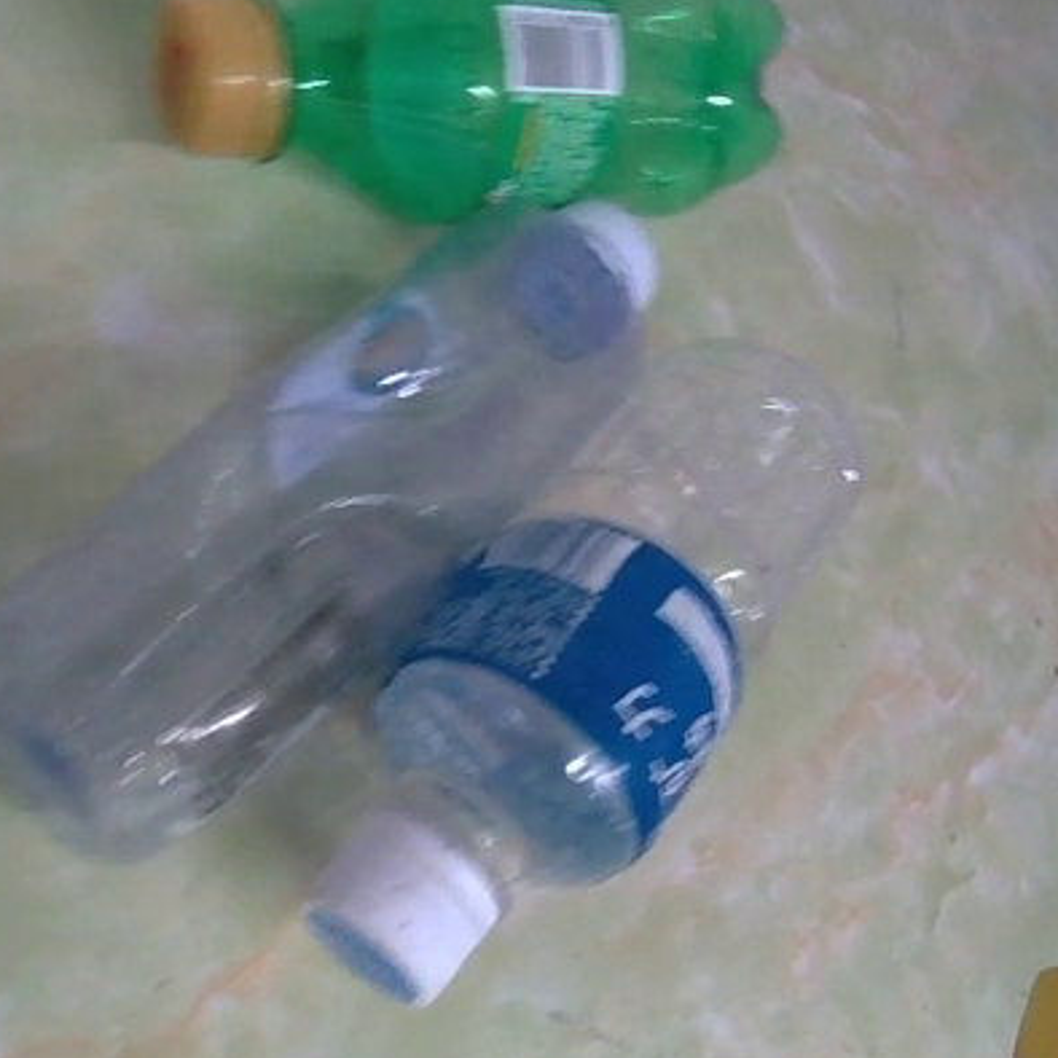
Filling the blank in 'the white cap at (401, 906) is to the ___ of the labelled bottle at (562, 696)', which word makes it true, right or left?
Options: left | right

left

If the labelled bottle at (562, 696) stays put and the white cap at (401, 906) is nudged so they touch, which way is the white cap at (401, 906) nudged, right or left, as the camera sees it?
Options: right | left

right

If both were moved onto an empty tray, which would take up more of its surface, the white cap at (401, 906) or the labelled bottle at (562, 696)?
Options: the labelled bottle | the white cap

the labelled bottle

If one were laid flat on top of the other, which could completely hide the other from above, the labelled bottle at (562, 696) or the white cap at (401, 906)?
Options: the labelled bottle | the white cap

the labelled bottle

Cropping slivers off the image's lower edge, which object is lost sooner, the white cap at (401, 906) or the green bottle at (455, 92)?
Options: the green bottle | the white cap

the white cap

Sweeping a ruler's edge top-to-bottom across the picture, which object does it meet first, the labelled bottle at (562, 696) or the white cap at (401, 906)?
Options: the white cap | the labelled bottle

the labelled bottle

